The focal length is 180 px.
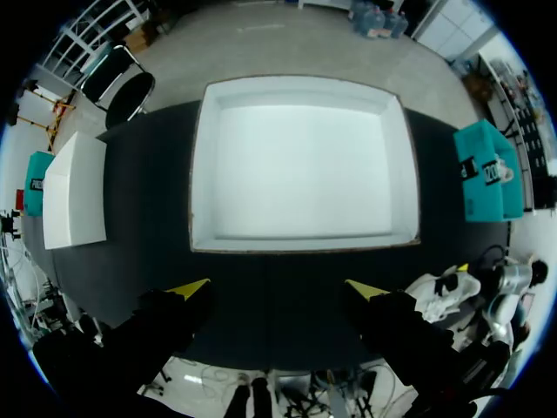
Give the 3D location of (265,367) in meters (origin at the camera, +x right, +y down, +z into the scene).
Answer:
(-0.038, 0.391, 0.346)

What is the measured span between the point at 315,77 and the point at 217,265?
40.2 centimetres

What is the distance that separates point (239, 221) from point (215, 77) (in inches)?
26.91

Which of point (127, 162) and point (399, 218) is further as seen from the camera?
point (127, 162)

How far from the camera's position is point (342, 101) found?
12.60 inches

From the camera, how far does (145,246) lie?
34.9 centimetres

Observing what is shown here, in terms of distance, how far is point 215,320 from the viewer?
34.7 centimetres

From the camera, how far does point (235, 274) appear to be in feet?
1.14

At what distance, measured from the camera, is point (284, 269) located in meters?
0.35

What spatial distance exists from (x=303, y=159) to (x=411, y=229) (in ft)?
0.81

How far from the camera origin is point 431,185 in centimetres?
34.7

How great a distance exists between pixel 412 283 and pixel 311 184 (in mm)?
353

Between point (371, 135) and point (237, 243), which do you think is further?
point (371, 135)

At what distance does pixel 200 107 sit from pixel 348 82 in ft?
0.86

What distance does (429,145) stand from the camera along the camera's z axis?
0.35 metres

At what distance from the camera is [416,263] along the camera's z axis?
0.35m

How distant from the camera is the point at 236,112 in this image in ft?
1.15

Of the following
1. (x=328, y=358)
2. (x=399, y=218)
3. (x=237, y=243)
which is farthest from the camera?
(x=328, y=358)

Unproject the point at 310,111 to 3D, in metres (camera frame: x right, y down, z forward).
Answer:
(0.066, -0.223, 0.349)

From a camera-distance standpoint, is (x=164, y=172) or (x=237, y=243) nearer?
(x=237, y=243)

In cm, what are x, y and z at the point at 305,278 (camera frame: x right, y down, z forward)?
(5.2, 12.7, 34.7)

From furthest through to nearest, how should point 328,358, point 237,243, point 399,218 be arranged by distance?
point 328,358
point 399,218
point 237,243

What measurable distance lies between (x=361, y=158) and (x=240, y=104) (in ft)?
0.93
